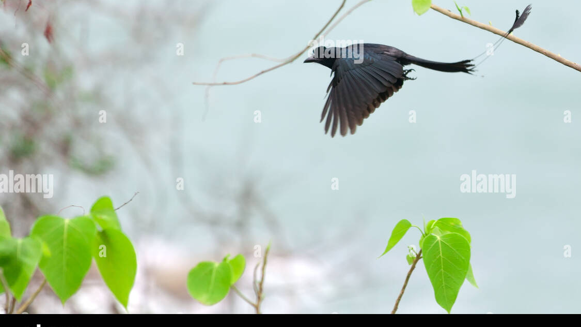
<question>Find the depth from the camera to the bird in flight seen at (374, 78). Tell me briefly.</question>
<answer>Estimated at 6.9 feet.</answer>
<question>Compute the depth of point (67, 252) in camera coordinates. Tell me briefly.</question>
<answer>It's 4.0 feet away.</answer>
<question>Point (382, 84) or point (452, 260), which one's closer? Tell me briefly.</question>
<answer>Going with point (452, 260).</answer>
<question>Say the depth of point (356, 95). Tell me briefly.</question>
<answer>I'd estimate 6.8 feet.</answer>
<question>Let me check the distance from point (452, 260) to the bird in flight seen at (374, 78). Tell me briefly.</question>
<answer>Best guess: 2.6 feet.</answer>
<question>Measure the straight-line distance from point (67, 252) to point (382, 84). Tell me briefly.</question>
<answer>Best guess: 3.3 feet.</answer>
